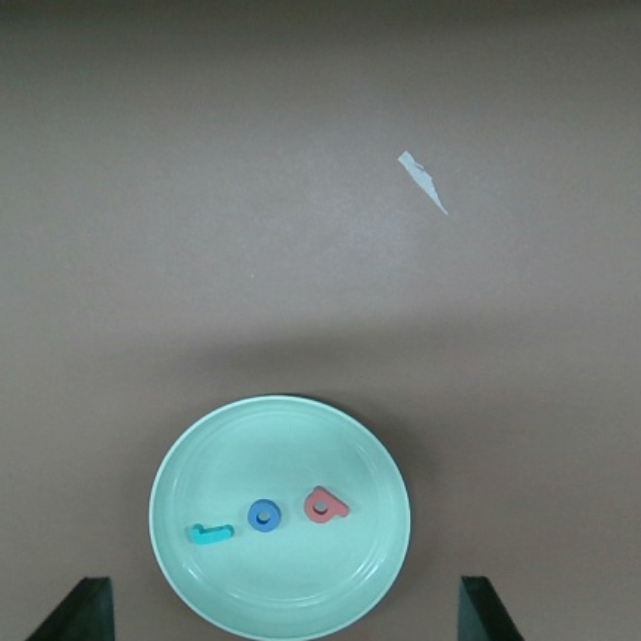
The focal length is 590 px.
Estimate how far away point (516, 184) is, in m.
0.428
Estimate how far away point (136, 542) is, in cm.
47.7
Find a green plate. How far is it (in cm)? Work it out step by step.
Location: (297, 581)
Edge pixels: (150, 518), (409, 518)
Size in the image = 409 - 150 = 259 px
Physical size ~ 19.8 cm
Depth = focal length * physical size / size in the image = 590 * 19.8 / 259 = 45.1 cm
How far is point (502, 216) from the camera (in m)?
0.431
